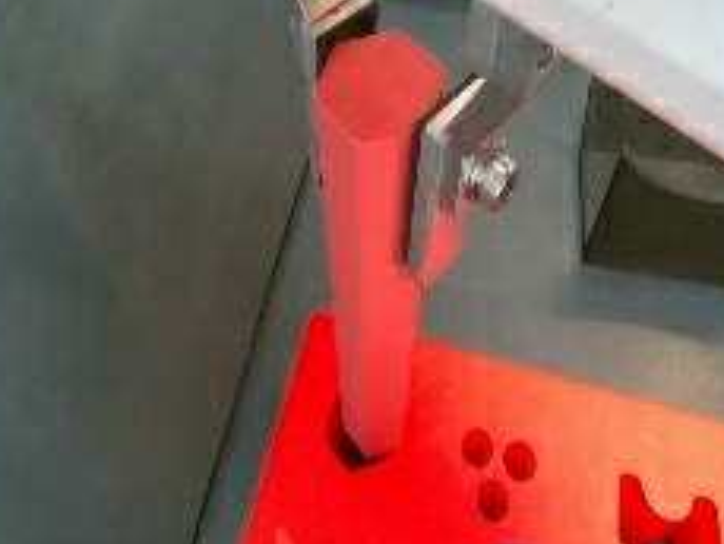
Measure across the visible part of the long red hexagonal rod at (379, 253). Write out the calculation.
Real span ~ 14.8 cm
Opposite edges: (379, 36), (379, 453)
Apparent span = 453 - 36 = 417 px
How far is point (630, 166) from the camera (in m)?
0.278
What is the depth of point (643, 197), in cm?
28.9
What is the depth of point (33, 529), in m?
0.223
